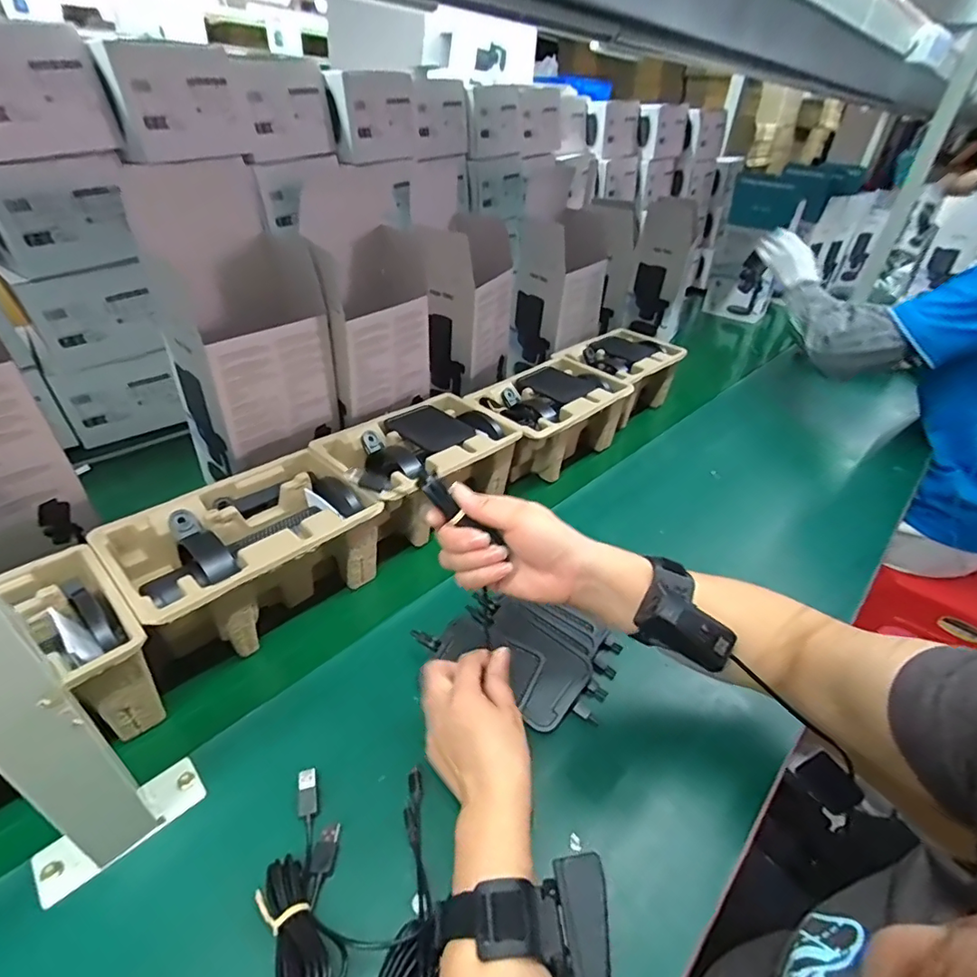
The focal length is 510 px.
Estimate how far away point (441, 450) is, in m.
0.610
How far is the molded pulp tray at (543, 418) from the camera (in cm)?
79.0
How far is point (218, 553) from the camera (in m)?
0.474
